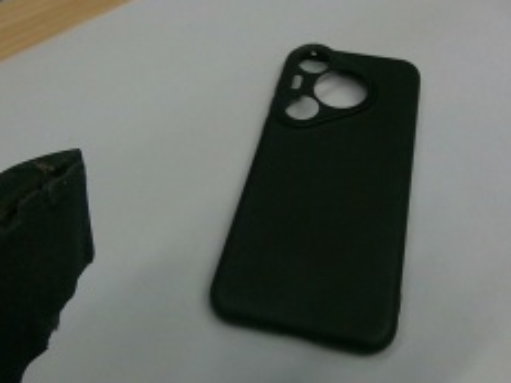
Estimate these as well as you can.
For the black rubber phone case, the width is 0.075 m.
The camera sees the black rubber phone case at a depth of 0.202 m.
